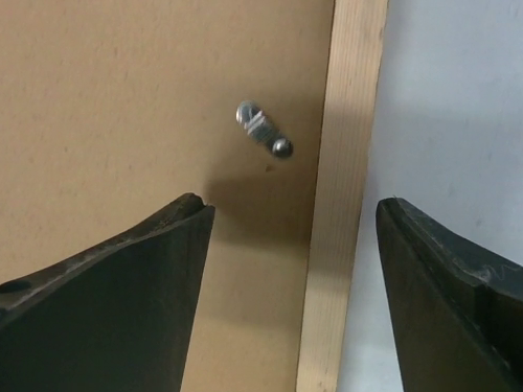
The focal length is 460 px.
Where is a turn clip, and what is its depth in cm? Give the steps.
Position in the image: (263, 131)
Edge pixels: (239, 106), (287, 158)
Apparent size = sqrt((287 - 239)**2 + (158 - 106)**2) = 71 px
Real size ~ 2.4 cm
Depth = focal length * real size / apparent size = 460 * 2.4 / 71 = 15.5 cm
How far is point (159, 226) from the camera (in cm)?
11.0
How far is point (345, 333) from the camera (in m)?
0.177
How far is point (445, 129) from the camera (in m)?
0.150
